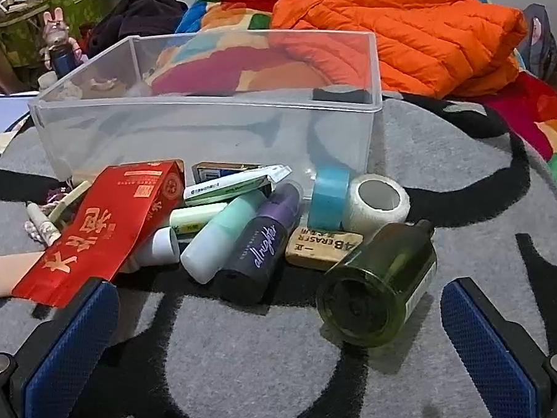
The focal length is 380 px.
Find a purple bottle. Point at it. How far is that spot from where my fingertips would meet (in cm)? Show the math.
Where the fingertips would meet: pixel (280, 280), depth ≈ 12.9 cm
Purple bottle: pixel (242, 279), depth ≈ 17.5 cm
Forward = object depth − fingertip depth = 17.5 − 12.9 = 4.6 cm
Right of the fingertips ≈ -1.7 cm
Down from the fingertips ≈ 1.2 cm
Distance = √(forward² + right² + down²) = √(4.6² + (-1.7)² + 1.2²) = 5.0 cm
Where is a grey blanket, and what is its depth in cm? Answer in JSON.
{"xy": [201, 376], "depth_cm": 15.4}
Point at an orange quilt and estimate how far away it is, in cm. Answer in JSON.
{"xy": [441, 42], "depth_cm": 51.8}
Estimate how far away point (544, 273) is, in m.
0.184
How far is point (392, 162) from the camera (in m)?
0.287
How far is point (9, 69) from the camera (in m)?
1.603
